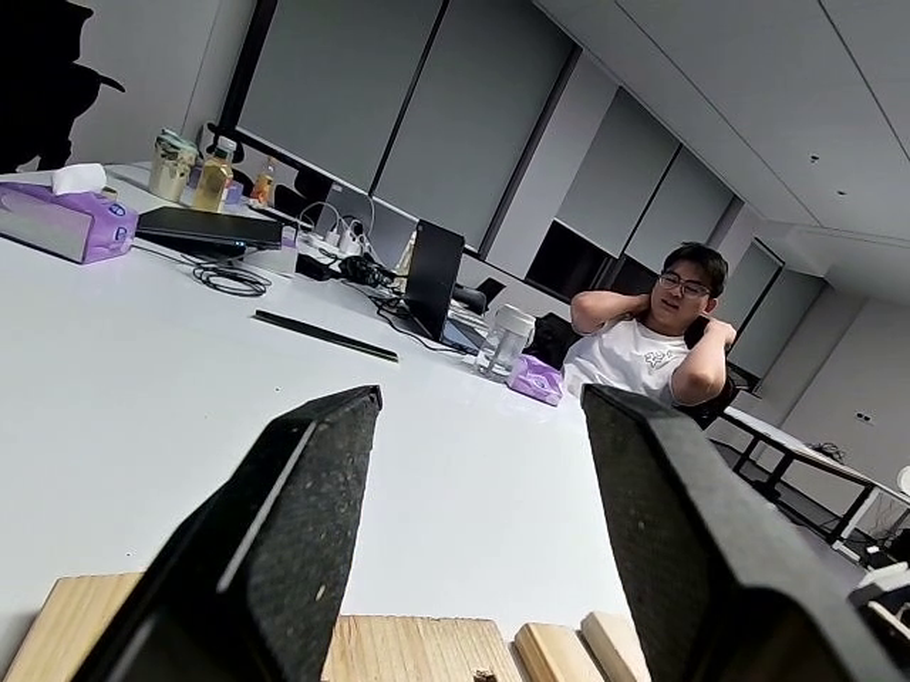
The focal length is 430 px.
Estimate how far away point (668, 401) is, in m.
1.253
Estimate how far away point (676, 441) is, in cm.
6.8
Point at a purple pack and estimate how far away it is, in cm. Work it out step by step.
Position in the image: (87, 228)
Endpoints: (61, 256), (70, 194)
Span in pixels = √((70 − 61)² + (256 − 194)²) = 63 px
Physical span ≈ 7.0 cm
Depth = focal length × physical span / span in pixels = 430 × 7.0 / 63 = 47.8 cm
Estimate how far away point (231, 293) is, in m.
0.649
